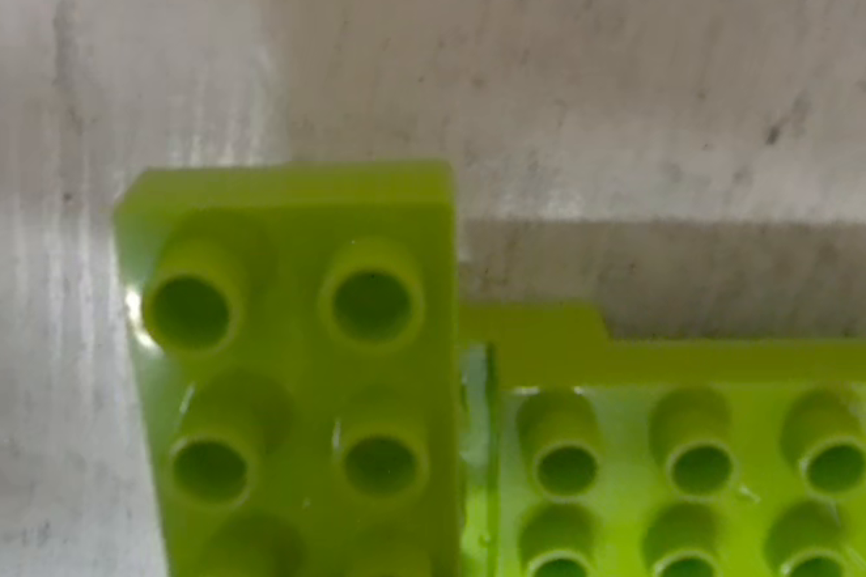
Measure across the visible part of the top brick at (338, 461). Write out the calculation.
Real span ≈ 3.2 cm
Edge pixels: (154, 469), (454, 457)
Span in the image = √((454 - 154)² + (469 - 457)²) = 300 px
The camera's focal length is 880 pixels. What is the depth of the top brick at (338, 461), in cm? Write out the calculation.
Depth = focal length × real span / span in the image = 880 × 3.2 / 300 = 9.4 cm
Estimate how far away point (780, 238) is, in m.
0.126
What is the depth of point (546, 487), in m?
0.109
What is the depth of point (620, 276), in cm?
12.7
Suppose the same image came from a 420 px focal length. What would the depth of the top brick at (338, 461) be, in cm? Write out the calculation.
Depth = focal length × real span / span in the image = 420 × 3.2 / 300 = 4.5 cm
